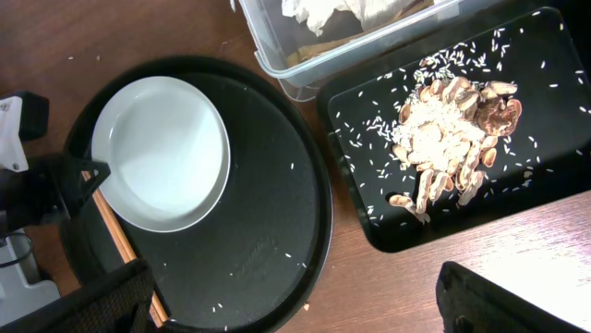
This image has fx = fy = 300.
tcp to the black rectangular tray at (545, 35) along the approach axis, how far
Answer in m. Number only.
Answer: 0.259
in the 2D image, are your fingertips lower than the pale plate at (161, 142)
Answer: yep
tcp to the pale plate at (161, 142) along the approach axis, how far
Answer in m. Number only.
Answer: 0.282
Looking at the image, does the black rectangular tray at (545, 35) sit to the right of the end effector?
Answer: yep
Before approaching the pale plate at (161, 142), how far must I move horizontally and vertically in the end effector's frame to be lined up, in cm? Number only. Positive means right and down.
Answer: -16.8, 5.9
